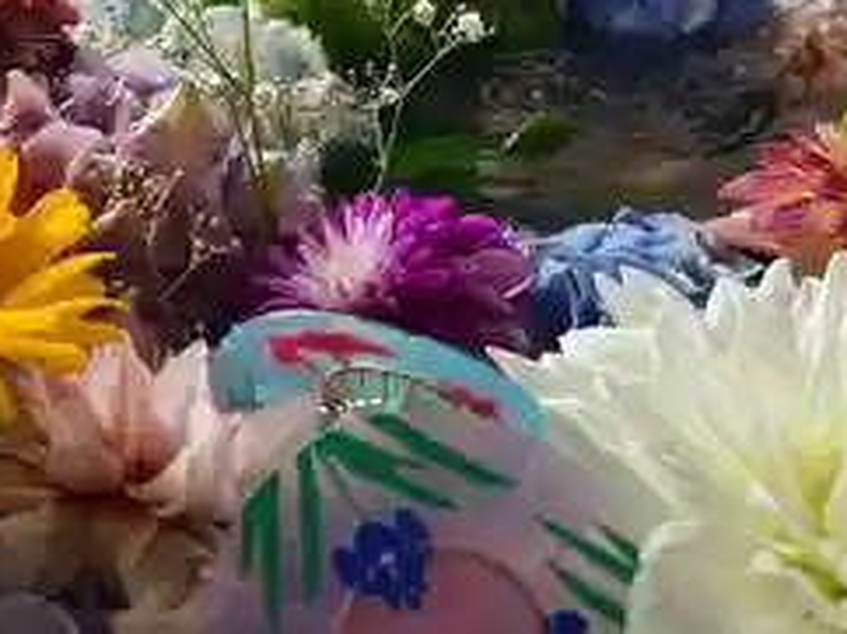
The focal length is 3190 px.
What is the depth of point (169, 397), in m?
1.017
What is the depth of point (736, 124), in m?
1.418
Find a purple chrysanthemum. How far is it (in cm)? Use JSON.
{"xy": [407, 271], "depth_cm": 113.4}
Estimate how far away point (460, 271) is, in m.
1.137
